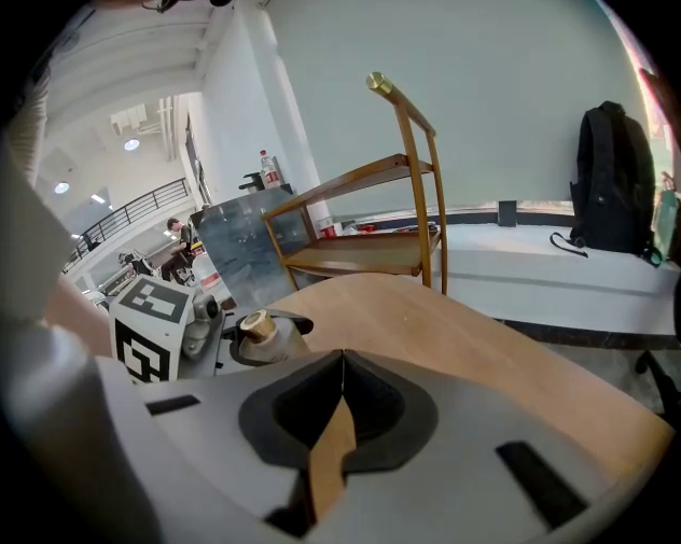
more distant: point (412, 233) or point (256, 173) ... Point (256, 173)
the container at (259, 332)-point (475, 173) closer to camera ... The container at (259, 332)
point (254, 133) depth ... 83 cm
